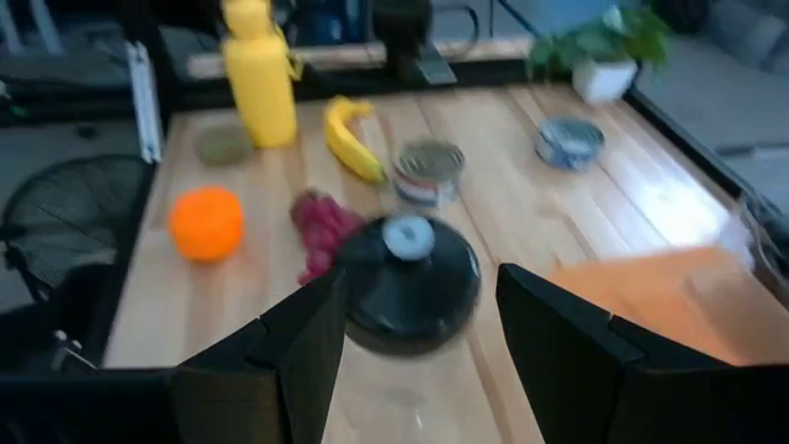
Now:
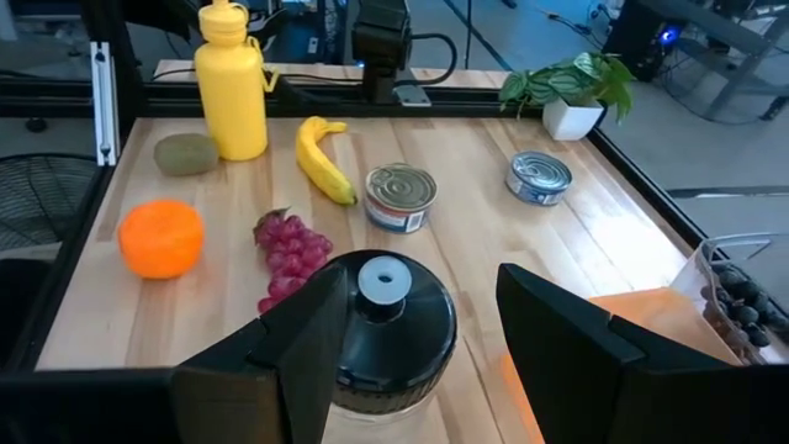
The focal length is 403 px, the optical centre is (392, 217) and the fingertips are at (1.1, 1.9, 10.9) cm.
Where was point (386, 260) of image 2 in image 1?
[410, 219]
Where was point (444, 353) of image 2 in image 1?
[468, 303]
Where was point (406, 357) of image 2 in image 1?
[432, 306]
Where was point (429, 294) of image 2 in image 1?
[453, 249]
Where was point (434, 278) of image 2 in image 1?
[458, 236]
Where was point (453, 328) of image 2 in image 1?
[476, 280]
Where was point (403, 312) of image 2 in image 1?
[430, 266]
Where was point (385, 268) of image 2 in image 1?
[409, 226]
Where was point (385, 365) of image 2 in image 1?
[412, 314]
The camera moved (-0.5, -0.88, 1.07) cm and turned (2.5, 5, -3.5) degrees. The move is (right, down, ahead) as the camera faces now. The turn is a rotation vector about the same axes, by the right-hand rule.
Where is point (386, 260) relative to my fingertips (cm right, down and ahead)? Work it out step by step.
Same point in image 1: (410, 219)
Lens distortion: small
Corrected for the turn = (410, 219) rotated by (-2.5, -5, 3.5) degrees = (374, 237)
Shift in y = 237 − 260 = -23 px
Pixels from centre = 237 − 217 = 20 px
Depth = (focal length × move down − pixels from centre × move ahead) ÷ shift = (403 × (-0.88) − 20 × 1.07) ÷ (-23) = (-354.64 − 21.4) ÷ (-23) = -376.04 ÷ (-23) = 16.3 cm
Right of the camera = (x − centre x) × depth ÷ focal length = (386 − 392) × 16.3 ÷ 403 = -0.2 cm
Down from the camera = (y − centre y) × depth ÷ focal length = (260 − 217) × 16.3 ÷ 403 = 1.7 cm
From the fingertips = (right, down, depth) − fingertips = (-0.2, 1.7, 16.3) − (1.1, 1.9, 10.9) = (-1.3, -0.2, 5.4) cm
Between the fingers? no
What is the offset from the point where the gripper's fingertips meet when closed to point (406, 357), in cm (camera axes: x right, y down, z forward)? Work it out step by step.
Same point in image 1: (432, 306)
Lens distortion: small
Corrected for the turn = (432, 306) rotated by (-2.5, -5, 3.5) degrees = (391, 325)
Shift in y = 325 − 357 = -32 px
Pixels from centre = 325 − 217 = 108 px
Depth = (focal length × move down − pixels from centre × move ahead) ÷ shift = (403 × (-0.88) − 108 × 1.07) ÷ (-32) = (-354.64 − 115.56) ÷ (-32) = -470.2 ÷ (-32) = 14.7 cm
Right of the camera = (x − centre x) × depth ÷ focal length = (406 − 392) × 14.7 ÷ 403 = 0.5 cm
Down from the camera = (y − centre y) × depth ÷ focal length = (357 − 217) × 14.7 ÷ 403 = 5.1 cm
From the fingertips = (right, down, depth) − fingertips = (0.5, 5.1, 14.7) − (1.1, 1.9, 10.9) = (-0.6, 3.2, 3.8) cm
Between the fingers? no
